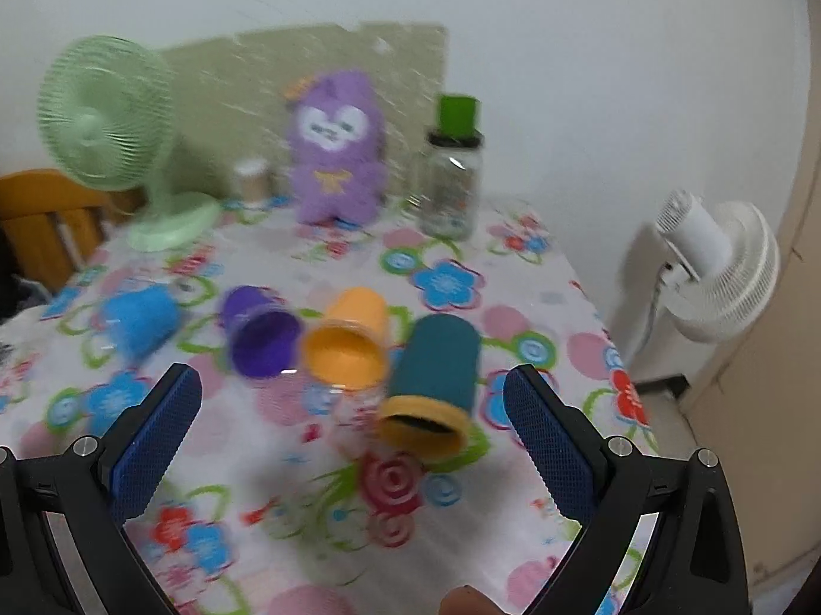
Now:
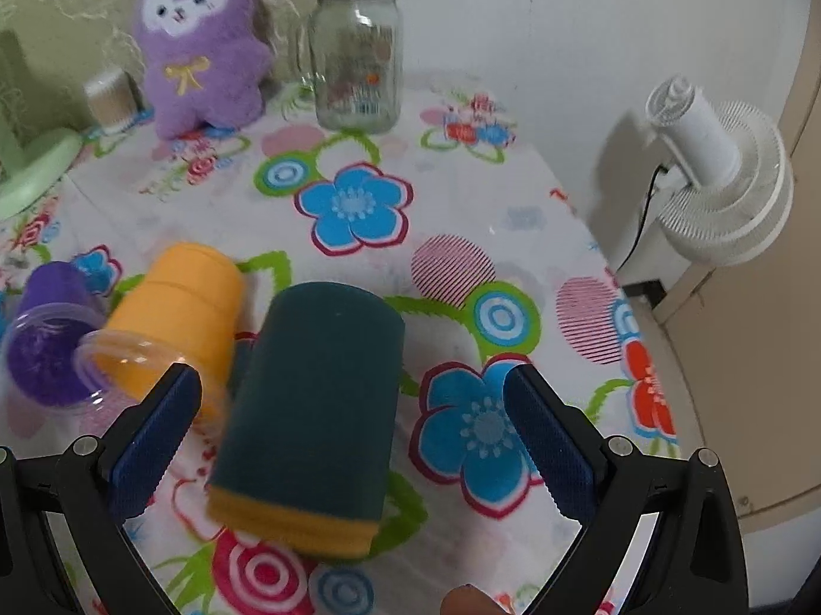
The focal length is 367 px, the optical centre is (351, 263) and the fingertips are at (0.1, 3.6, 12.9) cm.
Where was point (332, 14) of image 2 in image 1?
[438, 156]
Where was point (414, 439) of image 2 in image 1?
[483, 406]
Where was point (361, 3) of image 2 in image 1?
[458, 152]
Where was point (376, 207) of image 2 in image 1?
[460, 286]
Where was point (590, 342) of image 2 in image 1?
[588, 367]
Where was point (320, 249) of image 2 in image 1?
[427, 307]
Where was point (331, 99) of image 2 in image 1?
[431, 214]
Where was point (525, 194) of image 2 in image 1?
[554, 283]
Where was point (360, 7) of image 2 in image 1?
[457, 154]
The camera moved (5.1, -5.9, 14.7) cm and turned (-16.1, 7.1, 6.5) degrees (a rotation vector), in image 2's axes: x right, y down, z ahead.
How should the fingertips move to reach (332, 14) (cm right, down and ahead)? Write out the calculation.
Match in image 1: (438, 156)
Lens distortion: too large to triangulate
Estimated depth ~ 24.1 cm
Right of the camera ~ -1.5 cm
Down from the camera ~ -19.7 cm
From the fingertips = (right, down, depth) - fingertips = (-1.5, -19.7, 24.1) - (0.1, 3.6, 12.9) = (-1.6, -23.3, 11.2) cm
Is that point where the fingertips would close? no
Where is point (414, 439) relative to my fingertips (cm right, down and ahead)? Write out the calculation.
Match in image 1: (483, 406)
Lens distortion: large, but it mostly cancels out here
Without the rotation = (483, 406) rotated by (16.1, -7.1, -6.5) degrees = (436, 282)
Disparity in y = 282 - 439 = -157 px
Pixels from centre = 282 - 263 = 19 px
Depth = (focal length * move down - pixels from centre * move ahead) / disparity = (367 * (-5.9) - 19 * 14.7) / (-157) = (-2165.3 - 279.3) / (-157) = -2444.6 / (-157) = 15.6 cm
Right of the camera ~ 2.9 cm
Down from the camera ~ 8.2 cm
From the fingertips = (right, down, depth) - fingertips = (2.9, 8.2, 15.6) - (0.1, 3.6, 12.9) = (2.8, 4.6, 2.7) cm
Is that point where the fingertips would close? no
